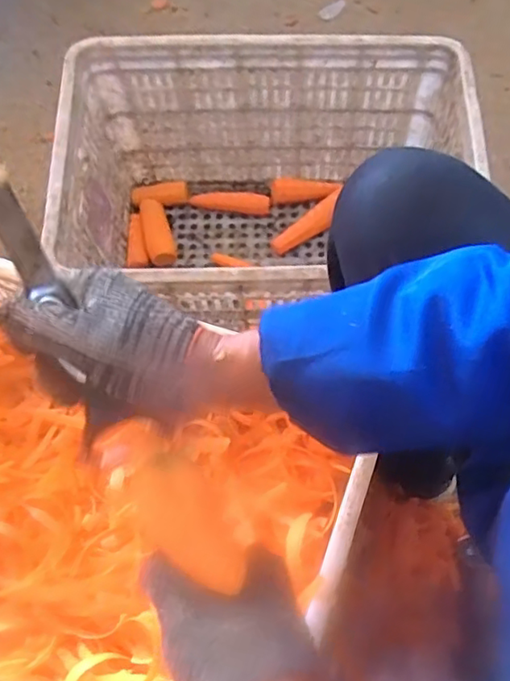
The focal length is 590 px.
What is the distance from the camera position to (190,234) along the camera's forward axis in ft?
3.43

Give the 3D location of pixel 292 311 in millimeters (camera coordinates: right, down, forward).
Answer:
(27, -14, 383)

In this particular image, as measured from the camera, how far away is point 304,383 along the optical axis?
1.182ft

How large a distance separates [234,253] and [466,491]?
70.0 cm

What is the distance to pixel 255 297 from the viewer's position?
745 mm

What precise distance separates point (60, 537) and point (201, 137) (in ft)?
2.13

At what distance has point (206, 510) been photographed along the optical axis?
0.37 m

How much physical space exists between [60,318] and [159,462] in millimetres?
106

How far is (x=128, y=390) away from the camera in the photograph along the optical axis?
373mm

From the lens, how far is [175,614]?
33.6 cm

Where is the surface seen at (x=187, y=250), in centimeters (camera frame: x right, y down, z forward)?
(-10.5, -13.8, 103.4)

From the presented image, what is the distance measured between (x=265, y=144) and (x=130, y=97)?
217 millimetres

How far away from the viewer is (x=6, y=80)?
124.7cm

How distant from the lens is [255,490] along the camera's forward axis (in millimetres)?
607

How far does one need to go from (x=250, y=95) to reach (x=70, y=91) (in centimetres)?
25.3

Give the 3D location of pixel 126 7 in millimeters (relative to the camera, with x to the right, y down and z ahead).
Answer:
(-246, -655, 1323)

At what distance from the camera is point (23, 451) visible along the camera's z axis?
2.384ft
